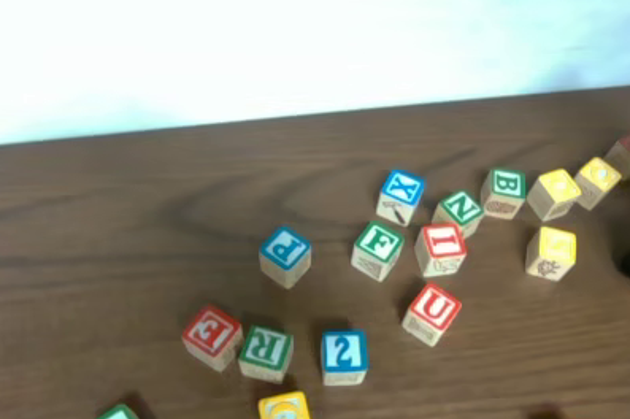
Suppose a detector swapped the horizontal pixel positions of the red-edged block at (211, 338) and the yellow block at (557, 181), with x growing rightward. Would the x-value it gives the red-edged block at (211, 338) be too large or too small?

too large

Which way, right or left in the camera's view, would the yellow block at (557, 181) move if kicked on the side turned away from the red-edged block at (211, 338)?

left

